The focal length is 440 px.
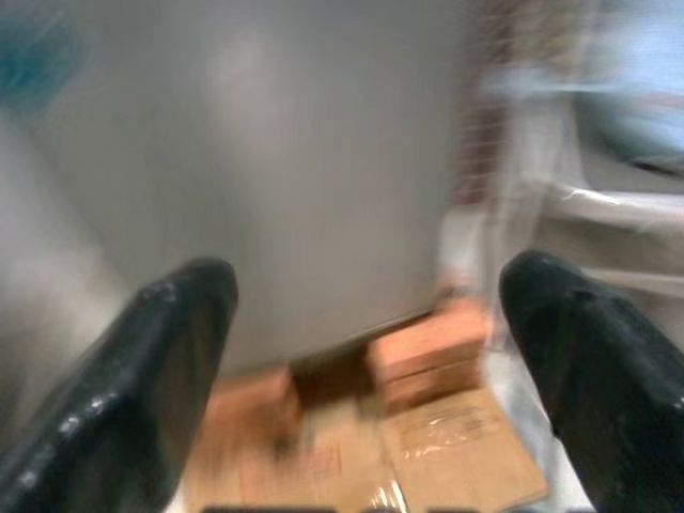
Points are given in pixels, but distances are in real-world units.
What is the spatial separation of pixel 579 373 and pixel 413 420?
835 mm

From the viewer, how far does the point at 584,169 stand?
2.274 feet

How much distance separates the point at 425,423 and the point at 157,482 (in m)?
0.845

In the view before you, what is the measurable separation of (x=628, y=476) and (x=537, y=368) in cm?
2.8

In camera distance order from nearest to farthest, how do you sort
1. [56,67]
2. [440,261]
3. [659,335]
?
[659,335] → [56,67] → [440,261]

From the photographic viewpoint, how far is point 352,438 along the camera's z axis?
0.831 meters

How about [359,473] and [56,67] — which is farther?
[359,473]

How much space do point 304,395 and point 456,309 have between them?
0.360m

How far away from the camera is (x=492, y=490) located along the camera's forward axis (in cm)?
75.2

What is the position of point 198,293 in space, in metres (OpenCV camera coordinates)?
(-0.027, 0.006, 0.080)

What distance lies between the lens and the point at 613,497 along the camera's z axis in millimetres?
68

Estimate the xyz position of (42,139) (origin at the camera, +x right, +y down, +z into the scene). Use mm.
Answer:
(-239, -94, 341)

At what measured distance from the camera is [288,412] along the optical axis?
2.378ft

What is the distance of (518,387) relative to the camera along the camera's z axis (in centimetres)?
88.4

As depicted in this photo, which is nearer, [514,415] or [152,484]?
[152,484]

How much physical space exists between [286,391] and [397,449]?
254 millimetres

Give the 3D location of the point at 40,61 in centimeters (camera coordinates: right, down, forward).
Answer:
(-21.4, -13.9, 30.4)

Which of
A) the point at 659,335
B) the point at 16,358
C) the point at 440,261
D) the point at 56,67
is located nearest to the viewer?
the point at 659,335

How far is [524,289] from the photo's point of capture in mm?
89

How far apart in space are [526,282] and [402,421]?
825 mm

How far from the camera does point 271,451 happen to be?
786 millimetres

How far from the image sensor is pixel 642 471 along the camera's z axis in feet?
0.202

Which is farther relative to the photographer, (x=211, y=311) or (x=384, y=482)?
(x=384, y=482)
